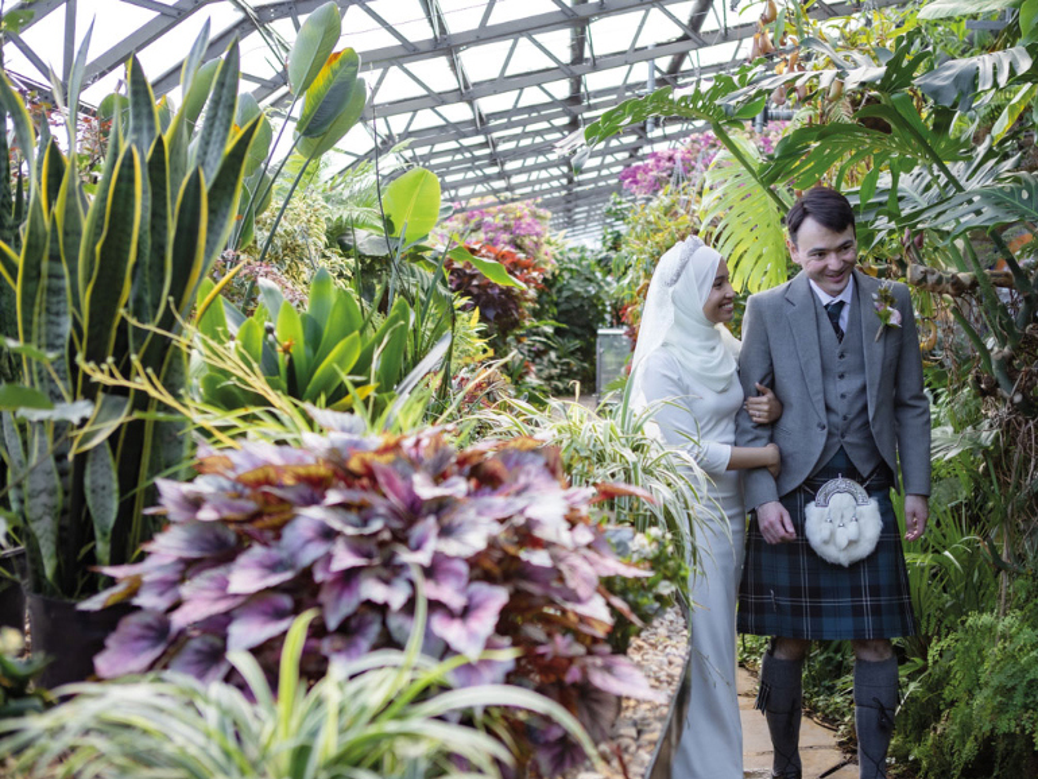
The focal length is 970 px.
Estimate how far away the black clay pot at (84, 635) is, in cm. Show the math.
Endpoints: (28, 611), (129, 611)
True span ≈ 13.3 cm
Apparent span = 129 − 28 = 101 px
Depth = focal length × true span / apparent span = 970 × 13.3 / 101 = 127.7 cm
